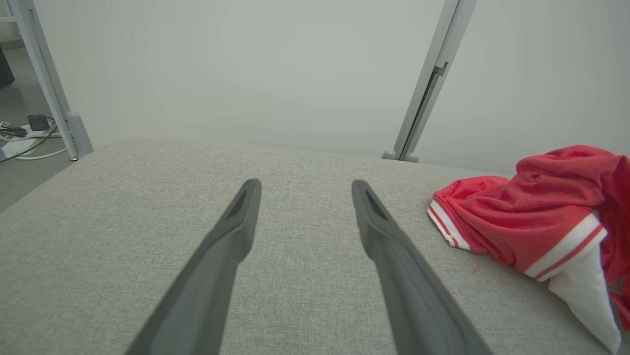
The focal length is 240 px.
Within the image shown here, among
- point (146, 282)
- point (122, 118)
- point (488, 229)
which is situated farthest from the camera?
point (122, 118)

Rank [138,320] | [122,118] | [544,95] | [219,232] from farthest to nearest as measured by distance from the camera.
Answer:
[122,118] → [544,95] → [138,320] → [219,232]

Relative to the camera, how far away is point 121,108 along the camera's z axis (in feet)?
2.306

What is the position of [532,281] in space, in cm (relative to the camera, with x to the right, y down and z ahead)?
(21.8, 11.3, 23.0)

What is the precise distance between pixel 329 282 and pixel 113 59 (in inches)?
31.88

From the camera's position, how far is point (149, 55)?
619 mm

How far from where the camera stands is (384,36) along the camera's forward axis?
573 millimetres

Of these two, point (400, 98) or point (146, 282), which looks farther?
point (400, 98)

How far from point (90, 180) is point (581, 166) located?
0.527 metres

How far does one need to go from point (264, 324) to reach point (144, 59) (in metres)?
0.742

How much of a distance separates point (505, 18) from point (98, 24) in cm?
100.4

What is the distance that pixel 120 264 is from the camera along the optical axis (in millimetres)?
200

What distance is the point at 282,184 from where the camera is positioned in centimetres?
32.3

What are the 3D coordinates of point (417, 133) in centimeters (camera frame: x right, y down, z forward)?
(30.1, -10.6, 70.8)

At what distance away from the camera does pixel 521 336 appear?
18.7cm

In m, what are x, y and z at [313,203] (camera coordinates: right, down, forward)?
(-0.003, 0.042, 0.295)

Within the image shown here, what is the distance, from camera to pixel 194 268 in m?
0.063

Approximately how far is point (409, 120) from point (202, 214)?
0.612 meters

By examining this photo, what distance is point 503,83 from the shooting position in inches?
24.31

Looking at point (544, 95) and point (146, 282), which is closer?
point (146, 282)

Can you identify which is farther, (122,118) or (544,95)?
(122,118)

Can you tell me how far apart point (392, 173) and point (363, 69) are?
1.155 feet

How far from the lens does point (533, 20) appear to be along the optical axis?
535 mm
